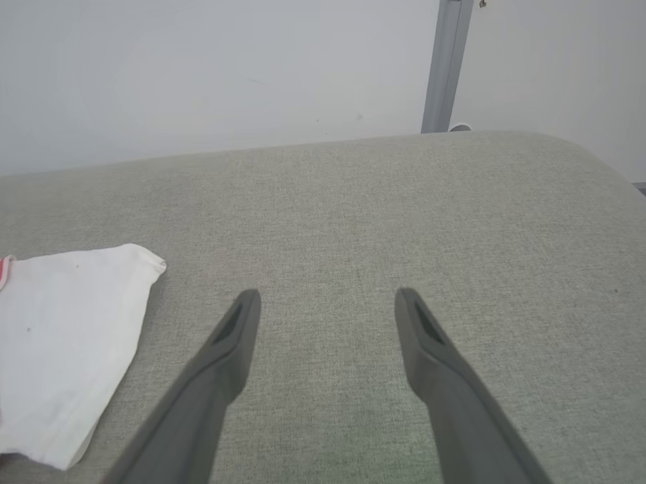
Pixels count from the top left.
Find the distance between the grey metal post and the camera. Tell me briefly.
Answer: 0.529 m, roughly.
